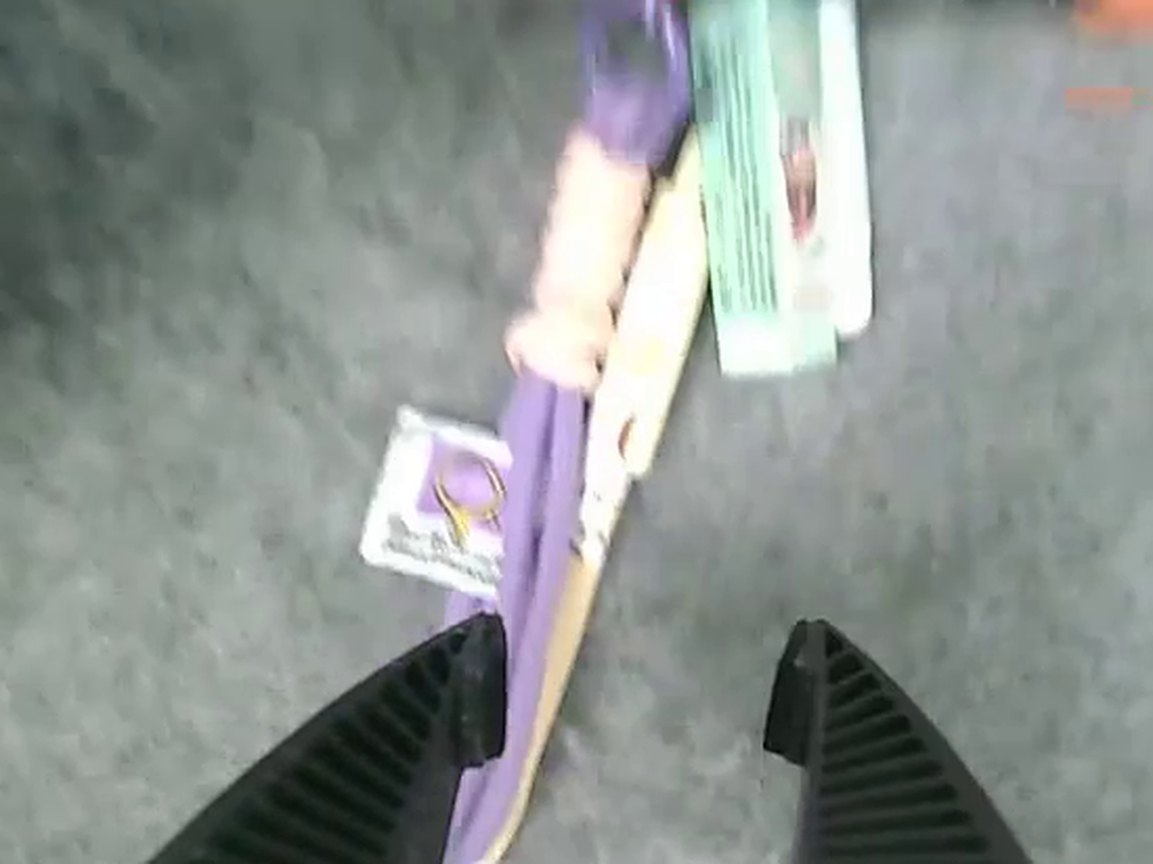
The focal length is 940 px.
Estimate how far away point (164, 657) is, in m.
0.179
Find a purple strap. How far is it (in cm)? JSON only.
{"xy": [531, 512], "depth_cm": 17.4}
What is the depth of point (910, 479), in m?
0.187
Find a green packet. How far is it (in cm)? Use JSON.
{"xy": [782, 175], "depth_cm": 15.3}
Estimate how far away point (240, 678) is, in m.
0.181
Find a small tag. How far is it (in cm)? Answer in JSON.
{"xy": [432, 504], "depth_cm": 17.8}
